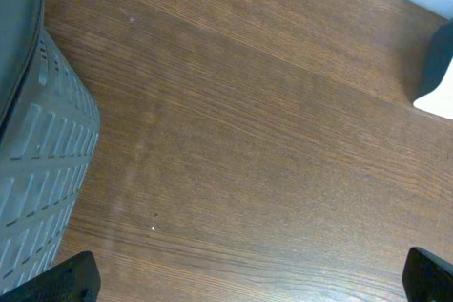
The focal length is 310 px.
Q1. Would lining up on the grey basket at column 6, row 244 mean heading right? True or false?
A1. false

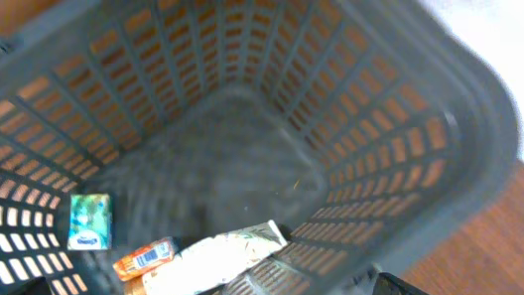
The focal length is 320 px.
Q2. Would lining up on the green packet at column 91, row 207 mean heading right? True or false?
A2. false

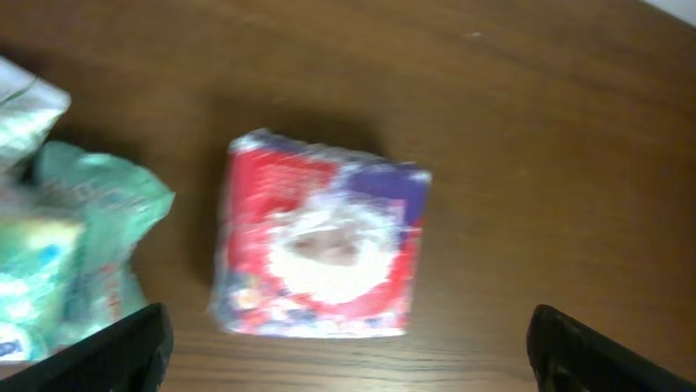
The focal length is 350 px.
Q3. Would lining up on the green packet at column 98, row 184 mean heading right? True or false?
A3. false

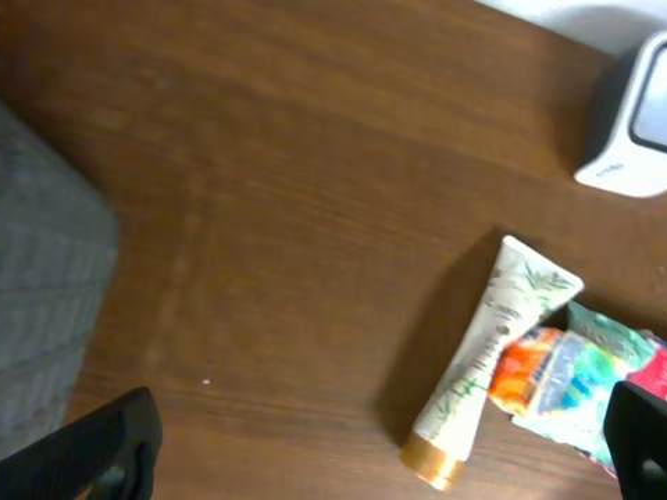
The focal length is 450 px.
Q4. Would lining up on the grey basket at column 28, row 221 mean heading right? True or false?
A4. false

